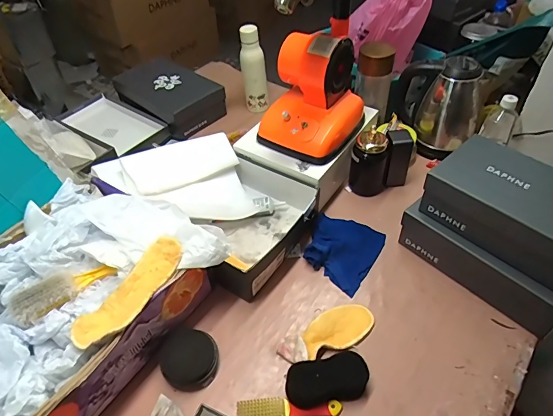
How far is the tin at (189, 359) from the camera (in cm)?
66.1
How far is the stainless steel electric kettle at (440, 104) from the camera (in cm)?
98.0
